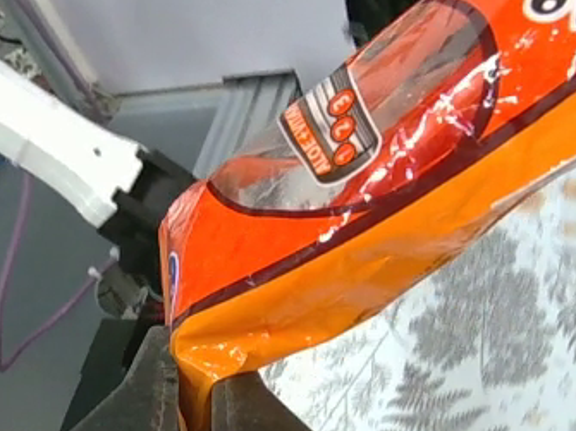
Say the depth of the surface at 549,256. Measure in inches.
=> 22.8
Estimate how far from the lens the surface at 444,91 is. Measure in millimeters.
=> 105
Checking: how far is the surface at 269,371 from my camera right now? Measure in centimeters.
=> 56.9
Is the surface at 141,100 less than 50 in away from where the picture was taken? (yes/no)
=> Yes
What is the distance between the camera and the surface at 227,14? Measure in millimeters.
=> 782
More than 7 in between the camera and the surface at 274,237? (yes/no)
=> No
